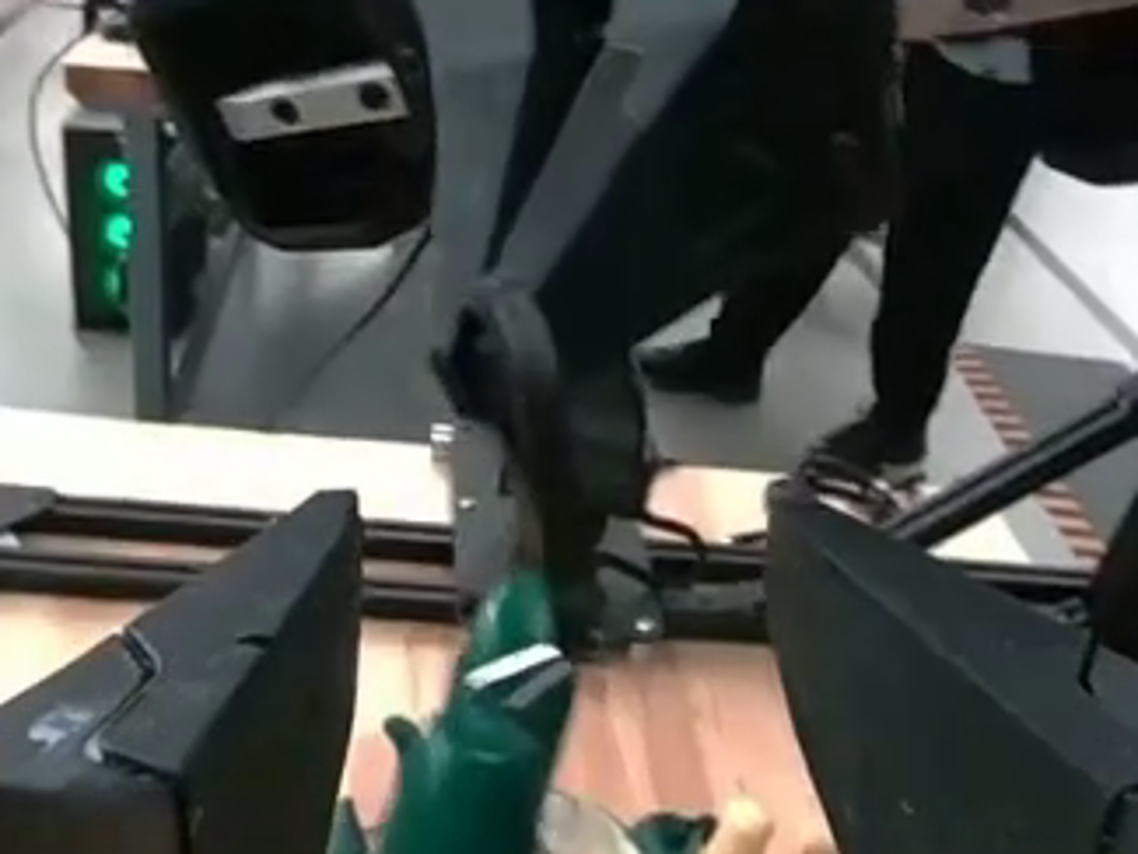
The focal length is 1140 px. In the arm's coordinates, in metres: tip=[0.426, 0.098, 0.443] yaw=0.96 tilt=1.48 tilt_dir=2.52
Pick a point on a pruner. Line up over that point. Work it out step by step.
Pruner: at (491, 729)
Where the gripper would land: (550, 712)
Offset right in the picture ≈ -0.007 m
Offset up in the picture ≈ -0.001 m
Picture right, in the arm's axes = (cos(yaw), sin(yaw)) = (cos(0.96), sin(0.96)) = (0.574, 0.819)
Picture up, in the arm's axes = (-sin(yaw), cos(yaw)) = (-0.819, 0.574)
Move = offset right × picture right + offset up × picture up = -0.007 × (0.574, 0.819) + (-0.001) × (-0.819, 0.574) = (-0.003, -0.006) m
Target = tip + move = (0.426, 0.098) + (-0.003, -0.006) = (0.423, 0.092) m
Distance to move = √((-0.003)² + (-0.006)²) = 0.007 m
Lined up before moving (within 0.02 m)? 0.007 < 0.02, so yes
